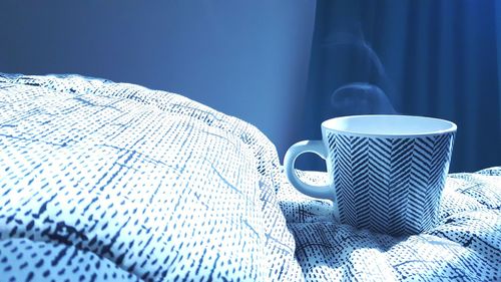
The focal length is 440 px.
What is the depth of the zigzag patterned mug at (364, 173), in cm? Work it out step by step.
Edges: (283, 165), (450, 165)
Real size: about 11.4 cm
Apparent size = 450 - 283 = 167 px
Depth = focal length * real size / apparent size = 440 * 11.4 / 167 = 30.0 cm
